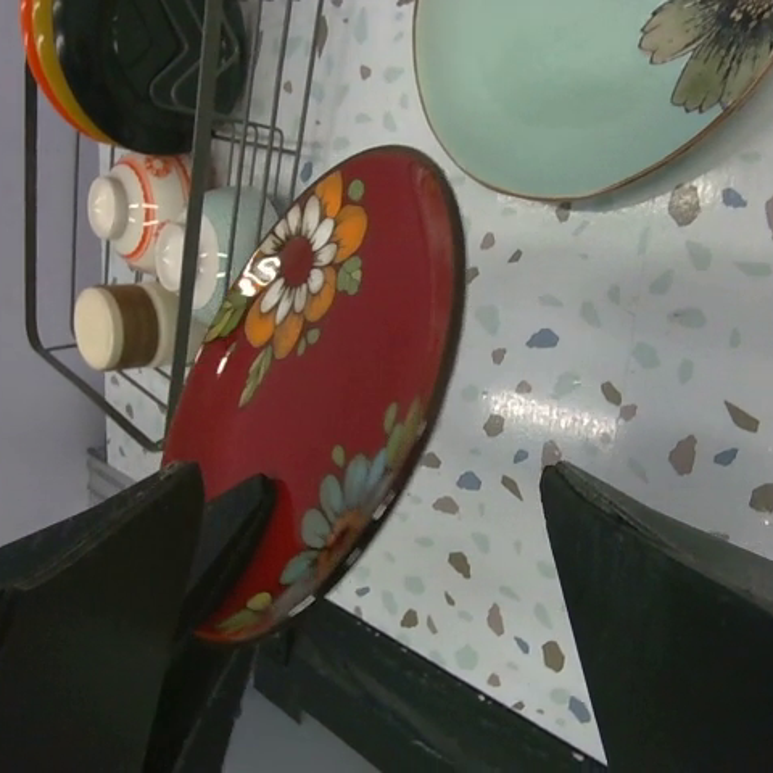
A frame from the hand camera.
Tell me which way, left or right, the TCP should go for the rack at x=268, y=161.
Left.
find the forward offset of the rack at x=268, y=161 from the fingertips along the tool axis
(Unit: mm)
~301 millimeters.
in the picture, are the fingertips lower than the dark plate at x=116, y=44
Yes.
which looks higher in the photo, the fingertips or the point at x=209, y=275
The point at x=209, y=275.
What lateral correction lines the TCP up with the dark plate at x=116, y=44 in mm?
164 millimeters left.
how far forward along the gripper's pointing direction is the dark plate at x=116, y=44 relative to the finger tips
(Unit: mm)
~347 millimeters.
